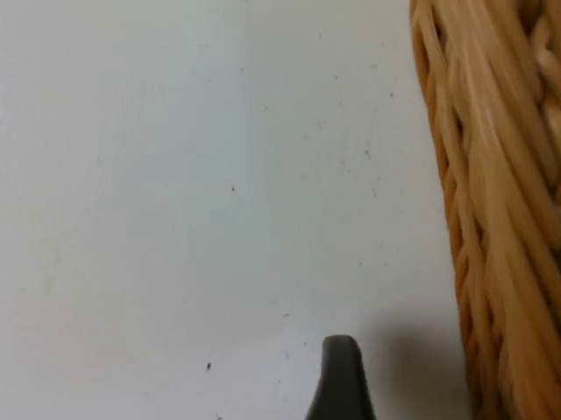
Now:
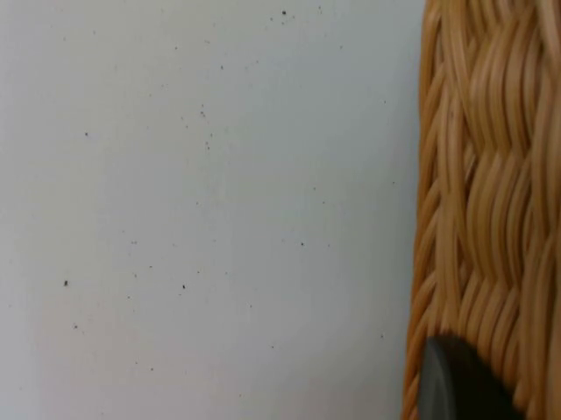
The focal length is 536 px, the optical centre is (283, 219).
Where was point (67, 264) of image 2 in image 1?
[212, 341]
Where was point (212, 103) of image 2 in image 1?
[379, 140]
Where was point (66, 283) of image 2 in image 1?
[211, 363]
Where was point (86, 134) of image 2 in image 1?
[232, 188]
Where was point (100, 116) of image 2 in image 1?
[248, 166]
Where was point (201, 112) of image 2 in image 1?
[365, 152]
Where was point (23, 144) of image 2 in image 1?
[163, 204]
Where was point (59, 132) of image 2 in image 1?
[202, 188]
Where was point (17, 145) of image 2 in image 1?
[157, 206]
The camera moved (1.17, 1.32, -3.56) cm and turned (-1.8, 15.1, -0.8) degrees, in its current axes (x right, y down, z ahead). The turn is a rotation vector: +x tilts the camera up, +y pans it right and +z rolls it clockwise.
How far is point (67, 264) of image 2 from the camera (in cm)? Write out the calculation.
Same point in image 1: (212, 341)
Lens distortion: small
With the camera's turn undone = (212, 341) rotated by (1.8, -15.1, 0.8) degrees = (59, 330)
Parallax in y = 330 - 264 = 66 px
Pixels from centre = 330 - 219 = 111 px
Depth = (focal length * move down - pixels from centre * move ahead) / parallax = (536 * 1.32 - 111 * (-3.56)) / 66 = (707.52 - (-395.16)) / 66 = 1102.68 / 66 = 16.7 cm
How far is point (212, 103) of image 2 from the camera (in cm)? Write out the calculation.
Same point in image 1: (379, 140)
Lens distortion: small
With the camera's turn undone = (379, 140) rotated by (1.8, -15.1, 0.8) degrees = (238, 124)
Parallax in x = 238 - 212 = 26 px
Pixels from centre = 238 - 283 = -45 px
Depth = (focal length * move right - pixels from centre * move ahead) / parallax = (536 * 1.17 - (-45) * (-3.56)) / 26 = (627.12 - 160.2) / 26 = 466.92 / 26 = 18.0 cm
